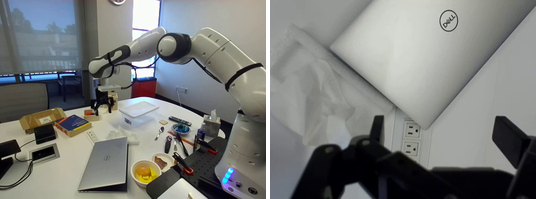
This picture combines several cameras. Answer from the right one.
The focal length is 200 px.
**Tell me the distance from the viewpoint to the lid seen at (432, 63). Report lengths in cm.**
35.5 cm.

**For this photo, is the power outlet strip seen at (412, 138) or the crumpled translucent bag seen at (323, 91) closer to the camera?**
The crumpled translucent bag.

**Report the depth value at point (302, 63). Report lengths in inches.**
13.8 in.

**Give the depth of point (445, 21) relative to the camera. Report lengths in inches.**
13.8 in.

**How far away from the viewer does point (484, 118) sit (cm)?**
41.3 cm.

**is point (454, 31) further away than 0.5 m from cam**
No.

